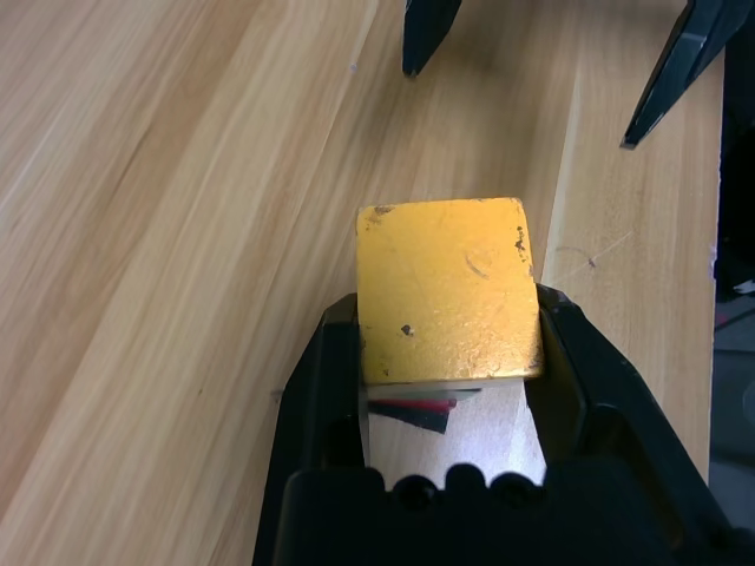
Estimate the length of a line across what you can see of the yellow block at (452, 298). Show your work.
Real span ≈ 4.0 cm
Endpoints: (358, 304), (537, 293)
Span in pixels = √((537 − 358)² + (304 − 293)²) = 179 px
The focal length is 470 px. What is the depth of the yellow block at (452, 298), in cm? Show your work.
Depth = focal length × real span / span in pixels = 470 × 4.0 / 179 = 10.5 cm
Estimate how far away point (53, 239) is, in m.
0.258
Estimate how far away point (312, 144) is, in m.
0.277
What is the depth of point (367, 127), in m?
0.281
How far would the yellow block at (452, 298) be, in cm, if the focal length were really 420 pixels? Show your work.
Depth = focal length × real span / span in pixels = 420 × 4.0 / 179 = 9.4 cm
